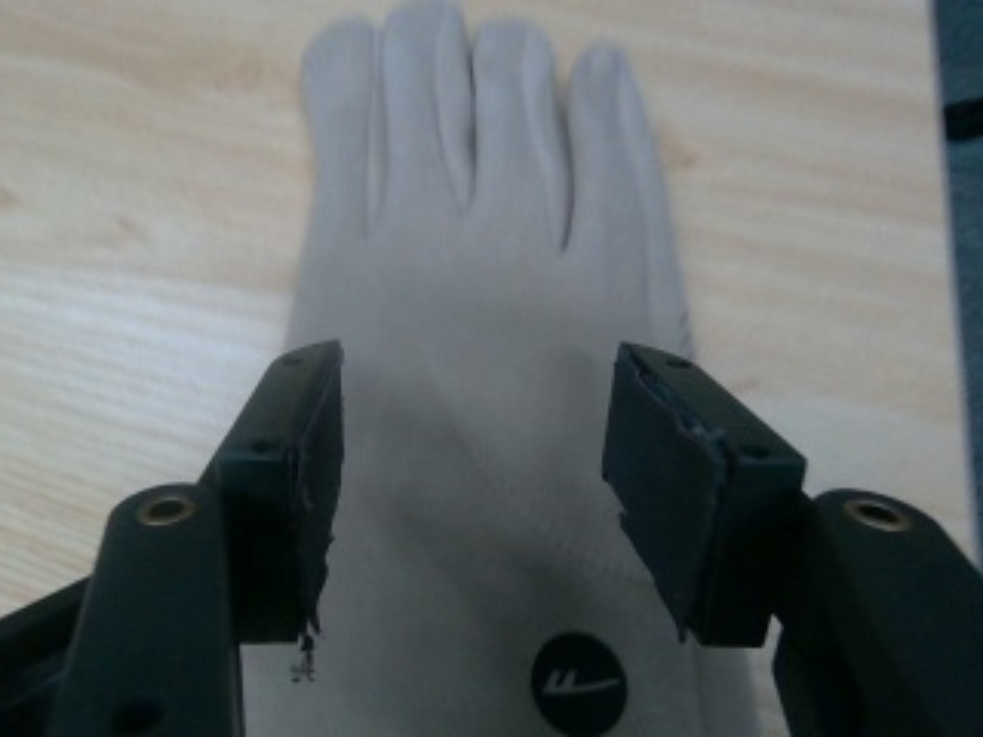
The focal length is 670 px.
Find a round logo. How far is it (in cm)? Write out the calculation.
Pixel: (575, 677)
Edge pixels: (532, 684), (628, 684)
Size in pixels = 628 - 532 = 96 px
Actual size ≈ 1.4 cm
Distance from the camera = focal length * actual size / size in pixels = 670 * 1.4 / 96 = 9.8 cm
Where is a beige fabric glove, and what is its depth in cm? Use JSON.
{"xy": [489, 265], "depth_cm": 14.9}
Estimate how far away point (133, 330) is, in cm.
15.1
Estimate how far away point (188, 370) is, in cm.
14.6
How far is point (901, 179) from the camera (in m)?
0.167
